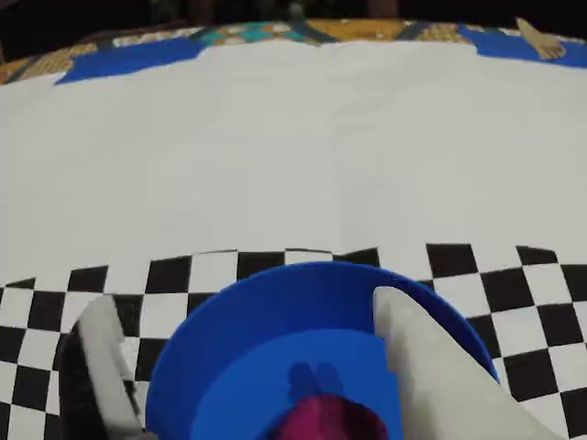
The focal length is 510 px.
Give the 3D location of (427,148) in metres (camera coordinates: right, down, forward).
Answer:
(0.051, -0.036, 0.260)

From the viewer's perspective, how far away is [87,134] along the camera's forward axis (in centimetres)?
27.7

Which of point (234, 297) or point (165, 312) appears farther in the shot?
point (165, 312)

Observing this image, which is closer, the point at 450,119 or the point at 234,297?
the point at 234,297

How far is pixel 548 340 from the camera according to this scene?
175 millimetres

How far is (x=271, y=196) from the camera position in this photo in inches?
9.32

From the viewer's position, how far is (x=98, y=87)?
315mm

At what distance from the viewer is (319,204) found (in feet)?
0.765

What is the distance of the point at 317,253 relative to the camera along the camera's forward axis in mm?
213

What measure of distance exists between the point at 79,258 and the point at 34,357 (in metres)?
0.057

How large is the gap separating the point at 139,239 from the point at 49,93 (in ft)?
0.633

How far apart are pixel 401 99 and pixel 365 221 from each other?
0.102m

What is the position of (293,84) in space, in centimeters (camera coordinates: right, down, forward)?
(-2.3, -8.2, 30.3)

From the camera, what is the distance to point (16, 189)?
0.801 feet

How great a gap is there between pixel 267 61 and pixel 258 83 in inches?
1.12

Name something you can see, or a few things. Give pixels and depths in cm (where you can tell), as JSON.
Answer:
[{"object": "pink ball", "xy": [326, 420]}, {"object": "blue box", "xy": [275, 311], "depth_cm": 17.3}]

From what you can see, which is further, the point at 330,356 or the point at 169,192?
the point at 169,192

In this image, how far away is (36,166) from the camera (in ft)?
0.843
